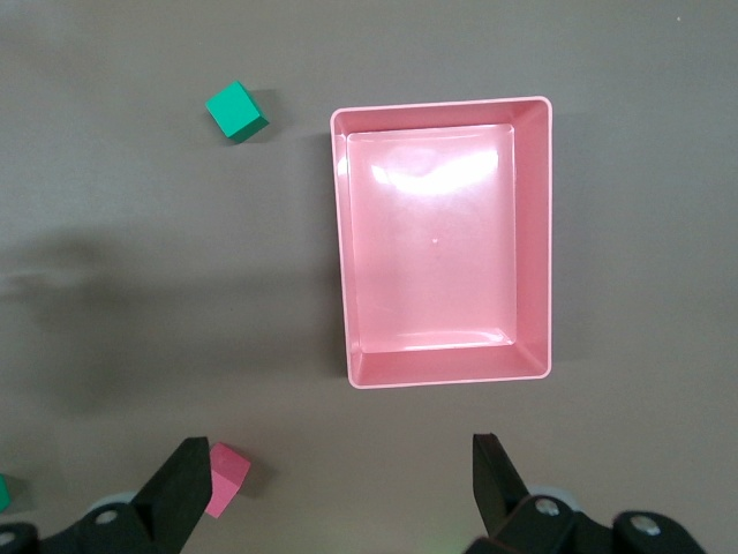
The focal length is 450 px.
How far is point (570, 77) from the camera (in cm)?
56.1
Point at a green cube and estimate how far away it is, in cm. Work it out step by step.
Pixel: (236, 112)
Edges: (218, 126), (255, 99)
Size in pixels = sqrt((255 - 218)^2 + (126 - 99)^2) = 46 px
True size ≈ 5.5 cm
Depth = focal length * true size / size in pixels = 450 * 5.5 / 46 = 53.8 cm
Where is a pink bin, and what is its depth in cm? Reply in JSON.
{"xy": [438, 107], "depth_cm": 49.1}
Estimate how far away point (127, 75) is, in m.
0.566
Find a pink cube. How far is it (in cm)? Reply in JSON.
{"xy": [227, 477], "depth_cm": 60.4}
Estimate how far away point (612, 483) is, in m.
0.657
